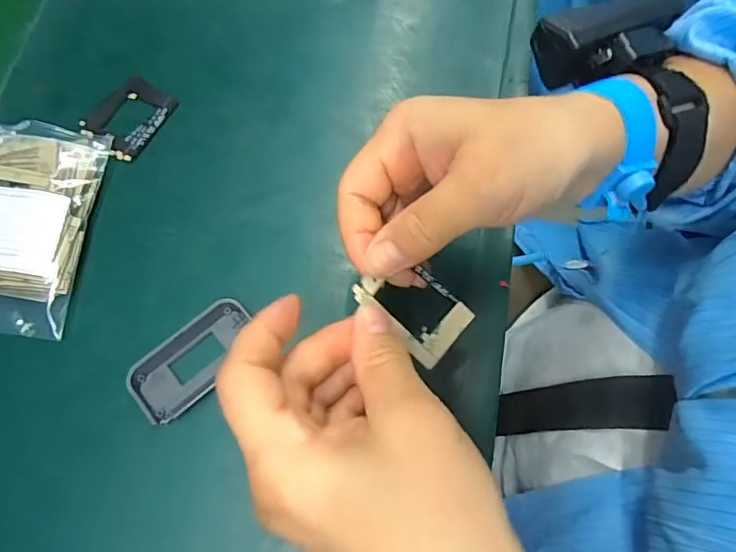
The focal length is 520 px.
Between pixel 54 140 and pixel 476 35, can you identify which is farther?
pixel 476 35

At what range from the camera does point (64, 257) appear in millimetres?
305

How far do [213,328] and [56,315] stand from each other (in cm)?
8.9

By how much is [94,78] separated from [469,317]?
31.0 cm

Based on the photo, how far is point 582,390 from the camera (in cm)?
33.7

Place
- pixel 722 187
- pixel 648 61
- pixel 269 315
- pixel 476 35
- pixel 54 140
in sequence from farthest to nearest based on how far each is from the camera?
pixel 476 35 > pixel 54 140 > pixel 722 187 > pixel 648 61 > pixel 269 315

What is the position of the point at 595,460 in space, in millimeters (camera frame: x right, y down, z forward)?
(139, 114, 317)

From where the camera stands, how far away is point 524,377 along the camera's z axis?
0.391 meters

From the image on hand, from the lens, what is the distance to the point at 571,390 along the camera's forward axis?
0.344 metres

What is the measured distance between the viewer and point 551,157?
208 mm

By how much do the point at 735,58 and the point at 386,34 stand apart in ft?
0.731

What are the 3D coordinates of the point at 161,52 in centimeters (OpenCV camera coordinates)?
(-14.9, -16.0, 37.1)

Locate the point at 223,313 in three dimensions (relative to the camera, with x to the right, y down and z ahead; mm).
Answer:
(-86, 22, 305)

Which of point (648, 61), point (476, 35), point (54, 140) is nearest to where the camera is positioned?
point (648, 61)

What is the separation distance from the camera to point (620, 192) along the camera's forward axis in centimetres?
24.1

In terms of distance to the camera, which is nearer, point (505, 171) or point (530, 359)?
point (505, 171)

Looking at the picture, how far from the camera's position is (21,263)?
0.980 feet

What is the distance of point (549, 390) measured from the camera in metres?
0.362

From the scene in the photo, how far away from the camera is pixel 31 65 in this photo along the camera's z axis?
0.356 metres

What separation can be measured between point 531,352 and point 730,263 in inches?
7.36

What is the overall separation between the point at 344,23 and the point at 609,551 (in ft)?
1.278

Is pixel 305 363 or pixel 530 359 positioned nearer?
pixel 305 363

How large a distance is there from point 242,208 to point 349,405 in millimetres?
158
